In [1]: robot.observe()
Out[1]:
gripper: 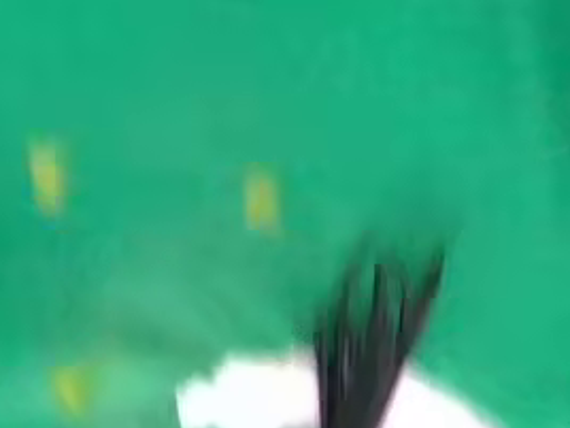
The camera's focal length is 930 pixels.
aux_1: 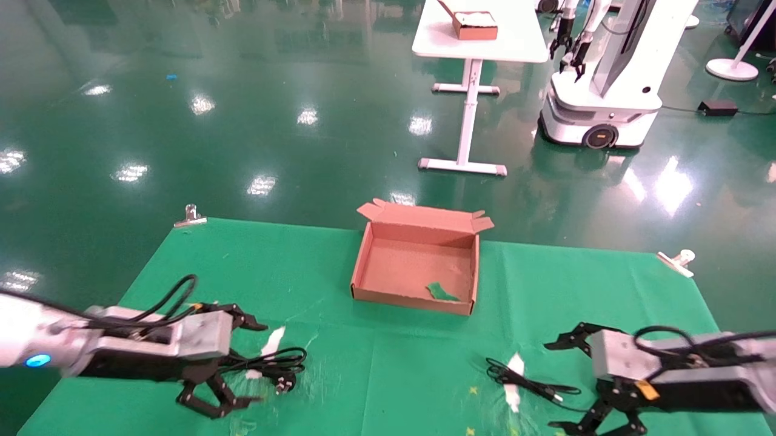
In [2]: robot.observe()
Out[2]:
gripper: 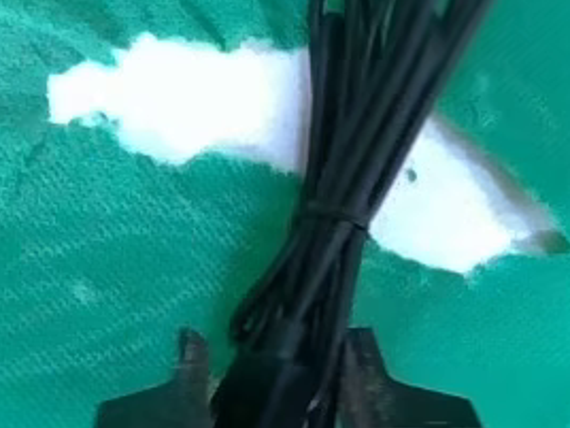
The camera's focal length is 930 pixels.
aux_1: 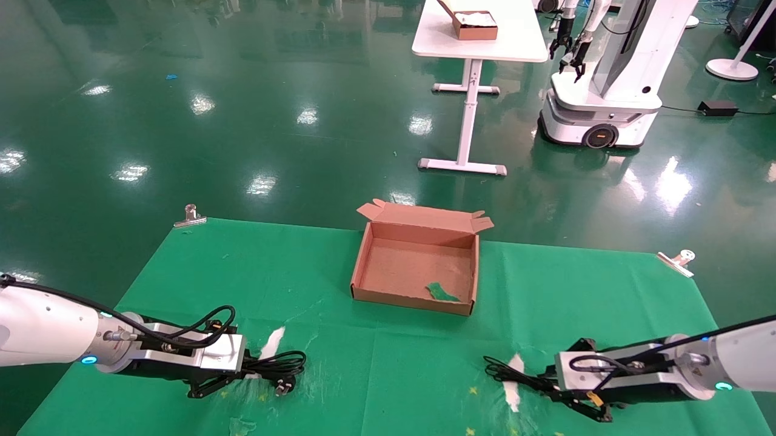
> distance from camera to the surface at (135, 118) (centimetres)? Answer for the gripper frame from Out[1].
roughly 30.6 cm
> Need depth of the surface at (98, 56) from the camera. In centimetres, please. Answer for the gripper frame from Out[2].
roughly 17.3 cm
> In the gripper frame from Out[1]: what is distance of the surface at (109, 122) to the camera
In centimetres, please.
roughly 30.4 cm
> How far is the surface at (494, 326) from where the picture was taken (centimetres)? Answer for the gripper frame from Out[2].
roughly 19.3 cm
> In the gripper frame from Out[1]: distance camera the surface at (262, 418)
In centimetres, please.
roughly 27.9 cm
